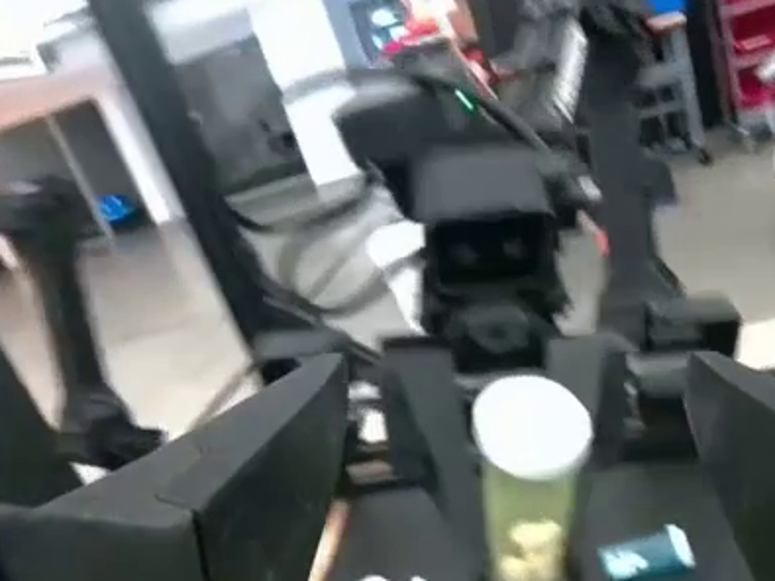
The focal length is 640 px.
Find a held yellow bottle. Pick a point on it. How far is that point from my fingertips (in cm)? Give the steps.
Where the fingertips would meet: pixel (515, 377), depth ≈ 10.9 cm
Held yellow bottle: pixel (530, 481), depth ≈ 15.2 cm
Forward = object depth - fingertip depth = 15.2 - 10.9 = 4.3 cm
Right of the fingertips ≈ 0.8 cm
Down from the fingertips ≈ 3.2 cm
Straight-line distance = √(forward² + right² + down²) = √(4.3² + 0.8² + 3.2²) = 5.4 cm
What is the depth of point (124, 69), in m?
0.528
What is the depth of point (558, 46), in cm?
43.7
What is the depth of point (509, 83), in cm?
43.7
